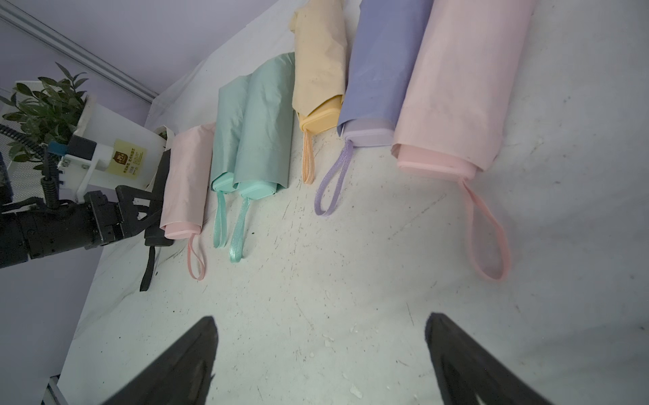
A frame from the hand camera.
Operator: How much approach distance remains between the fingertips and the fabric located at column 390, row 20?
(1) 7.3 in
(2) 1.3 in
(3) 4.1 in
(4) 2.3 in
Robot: (1) 7.3 in
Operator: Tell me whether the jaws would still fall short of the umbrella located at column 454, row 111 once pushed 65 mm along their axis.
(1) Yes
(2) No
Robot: (1) Yes
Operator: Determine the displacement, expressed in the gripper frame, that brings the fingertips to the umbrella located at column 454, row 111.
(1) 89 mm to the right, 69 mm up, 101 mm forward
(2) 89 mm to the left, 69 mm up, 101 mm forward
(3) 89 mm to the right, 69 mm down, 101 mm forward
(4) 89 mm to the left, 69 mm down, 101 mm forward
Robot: (1) 89 mm to the right, 69 mm up, 101 mm forward
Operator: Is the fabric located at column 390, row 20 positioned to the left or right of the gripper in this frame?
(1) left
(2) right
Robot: (2) right
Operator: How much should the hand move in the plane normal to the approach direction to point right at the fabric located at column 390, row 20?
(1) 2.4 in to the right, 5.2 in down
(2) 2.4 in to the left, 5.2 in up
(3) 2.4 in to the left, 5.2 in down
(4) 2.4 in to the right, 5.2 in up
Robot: (4) 2.4 in to the right, 5.2 in up
